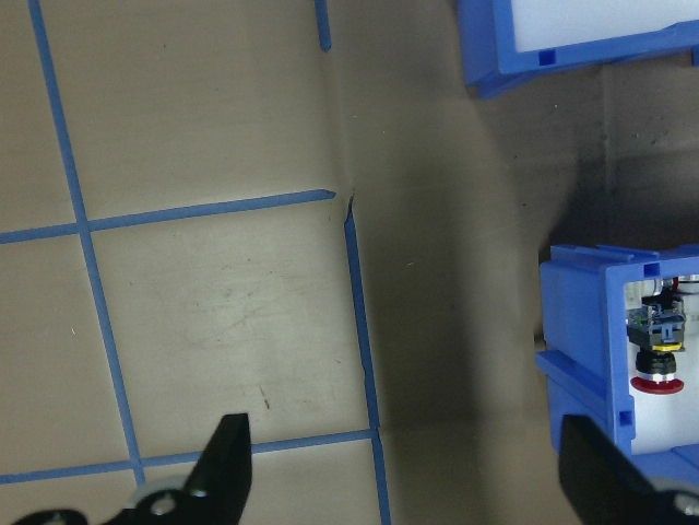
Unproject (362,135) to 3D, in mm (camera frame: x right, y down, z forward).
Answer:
(7, -113, 447)

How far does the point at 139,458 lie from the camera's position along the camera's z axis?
50.1 centimetres

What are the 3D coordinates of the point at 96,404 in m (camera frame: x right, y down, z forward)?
(-0.250, 0.137, 0.490)

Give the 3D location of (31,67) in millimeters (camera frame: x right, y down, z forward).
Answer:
(-278, -168, 433)

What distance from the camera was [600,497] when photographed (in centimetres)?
11.4

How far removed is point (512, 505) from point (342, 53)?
46.7 centimetres

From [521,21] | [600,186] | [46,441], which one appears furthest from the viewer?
[46,441]

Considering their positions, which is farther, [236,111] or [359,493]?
[359,493]

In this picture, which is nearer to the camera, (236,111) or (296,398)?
(236,111)

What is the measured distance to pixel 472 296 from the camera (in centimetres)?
47.4

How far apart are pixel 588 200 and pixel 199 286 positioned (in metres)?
0.365

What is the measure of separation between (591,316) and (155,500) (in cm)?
34.6

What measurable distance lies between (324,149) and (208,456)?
36.1 cm

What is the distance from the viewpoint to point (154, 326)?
1.564 feet

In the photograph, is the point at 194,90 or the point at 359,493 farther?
the point at 359,493

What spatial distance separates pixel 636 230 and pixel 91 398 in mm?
539

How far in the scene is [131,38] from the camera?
1.411 ft

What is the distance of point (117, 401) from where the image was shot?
490 millimetres

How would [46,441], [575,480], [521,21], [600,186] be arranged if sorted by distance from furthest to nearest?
[46,441]
[600,186]
[521,21]
[575,480]

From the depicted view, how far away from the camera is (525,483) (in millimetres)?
510

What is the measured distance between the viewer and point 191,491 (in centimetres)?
10.7

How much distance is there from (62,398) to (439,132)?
1.432 feet

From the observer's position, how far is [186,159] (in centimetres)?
44.9
